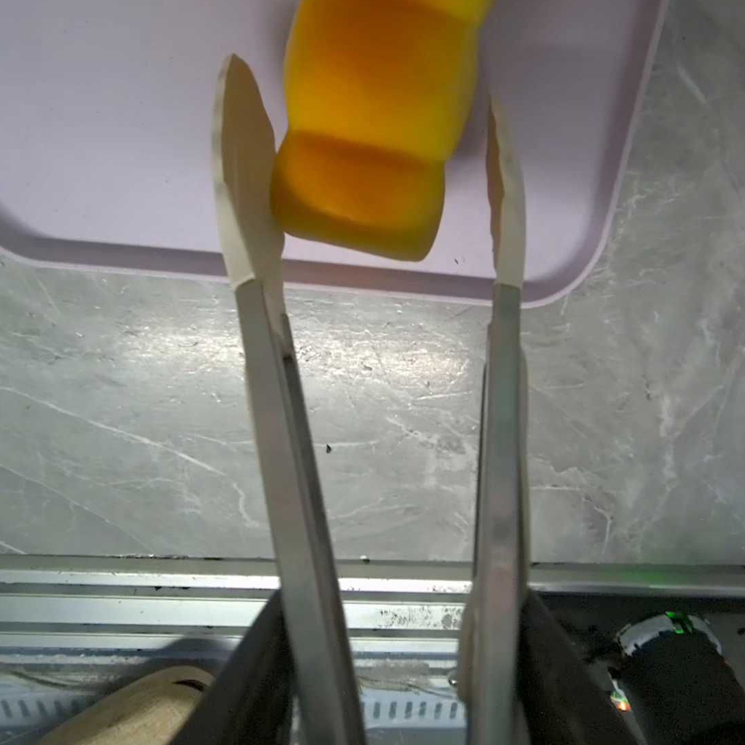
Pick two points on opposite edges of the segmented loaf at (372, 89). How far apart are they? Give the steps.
True span ~ 5.1 cm
Edges: (283, 69), (470, 111)
Span in the image = sqrt((470 - 283)**2 + (111 - 69)**2) = 192 px
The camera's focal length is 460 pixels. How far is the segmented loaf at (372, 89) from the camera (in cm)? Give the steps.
Depth = focal length * true span / span in the image = 460 * 5.1 / 192 = 12.2 cm
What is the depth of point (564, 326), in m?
0.227
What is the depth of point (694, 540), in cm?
28.2
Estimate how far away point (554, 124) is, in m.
0.191
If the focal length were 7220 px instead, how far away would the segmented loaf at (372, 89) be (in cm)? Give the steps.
Depth = focal length * true span / span in the image = 7220 * 5.1 / 192 = 191.8 cm
